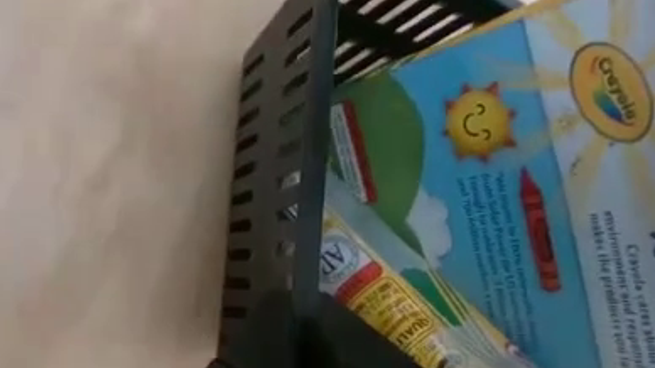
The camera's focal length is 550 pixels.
**Question:** For this image, determine the depth of the small packet at (x=392, y=309). Answer in a sentence.
**Answer:** The distance between the lens and the small packet at (x=392, y=309) is 11.5 centimetres.

**Question:** I want to know how far the point at (x=249, y=193) is from the camera. Answer in a sentence.
**Answer:** The photo places the point at (x=249, y=193) at a depth of 13.2 centimetres.

**Question:** distance from camera to the point at (x=92, y=169)? Answer in a sentence.
**Answer:** From the viewpoint of this photo, the point at (x=92, y=169) is 12.3 centimetres away.

**Question:** What distance separates the small packet at (x=392, y=309) from the point at (x=554, y=365)? Answer in a sentence.
**Answer:** A straight line from the small packet at (x=392, y=309) to the point at (x=554, y=365) would be 3.6 centimetres long.

